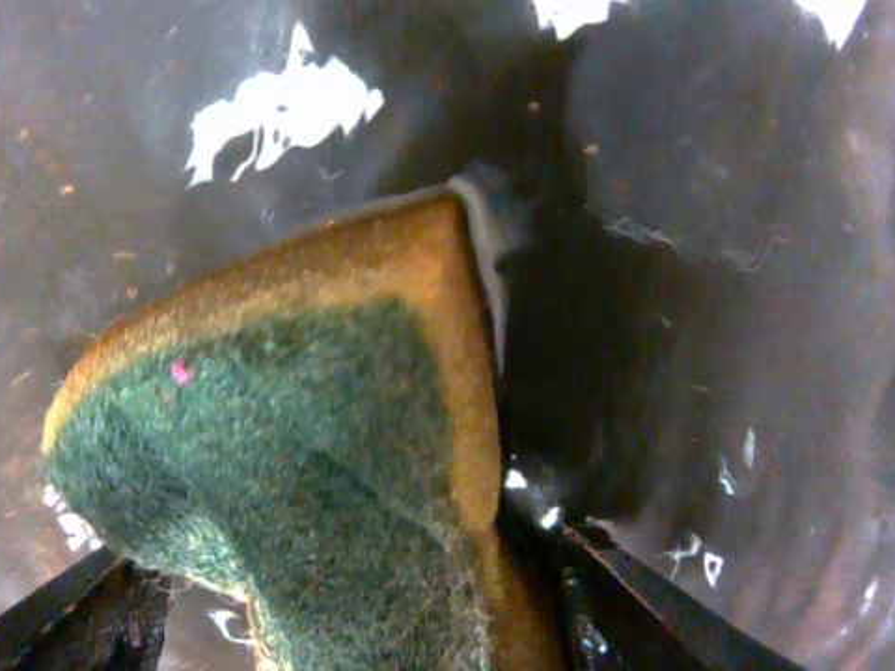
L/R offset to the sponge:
Left 0.9 cm
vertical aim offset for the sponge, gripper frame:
Up 3.1 cm
